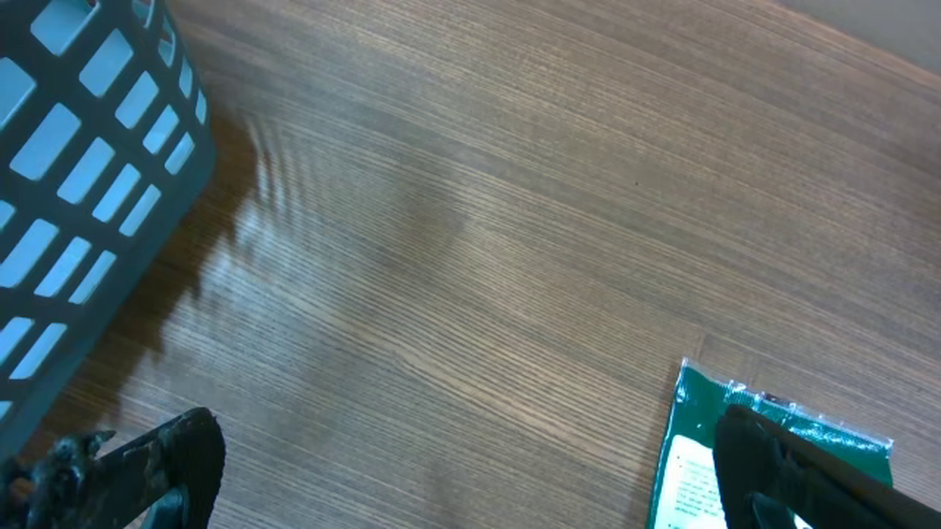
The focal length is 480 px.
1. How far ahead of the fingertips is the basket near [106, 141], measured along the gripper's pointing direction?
4.6 in.
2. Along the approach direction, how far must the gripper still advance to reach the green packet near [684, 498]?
4.1 in.
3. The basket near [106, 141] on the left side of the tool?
Yes.
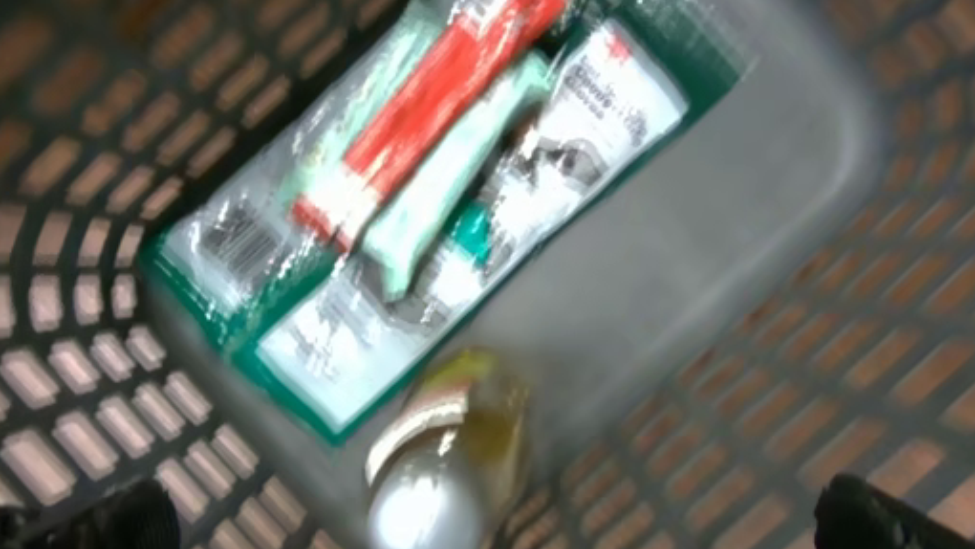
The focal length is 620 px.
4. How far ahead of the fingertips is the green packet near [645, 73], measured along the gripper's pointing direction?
9.9 in.
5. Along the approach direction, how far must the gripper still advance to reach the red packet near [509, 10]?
8.8 in.
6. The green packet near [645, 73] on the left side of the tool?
No.
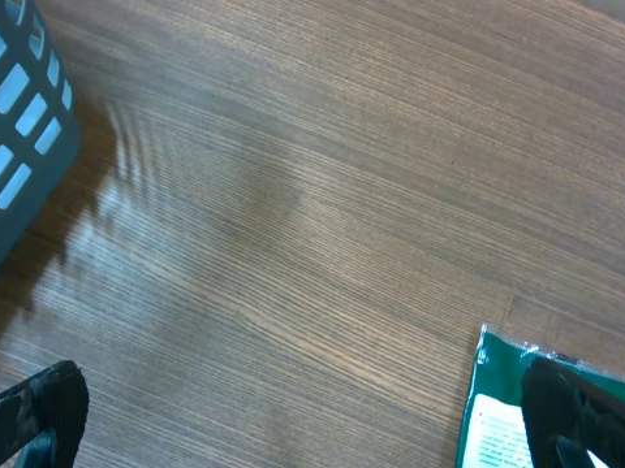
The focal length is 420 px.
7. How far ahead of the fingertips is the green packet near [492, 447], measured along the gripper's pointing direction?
4.0 in.
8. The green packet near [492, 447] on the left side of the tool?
No.
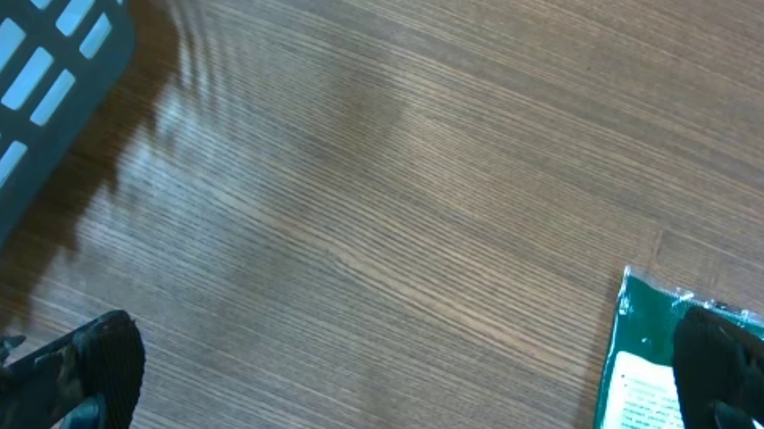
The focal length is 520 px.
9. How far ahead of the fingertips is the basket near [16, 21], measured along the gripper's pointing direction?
4.6 in.
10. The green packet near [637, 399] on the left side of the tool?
No.
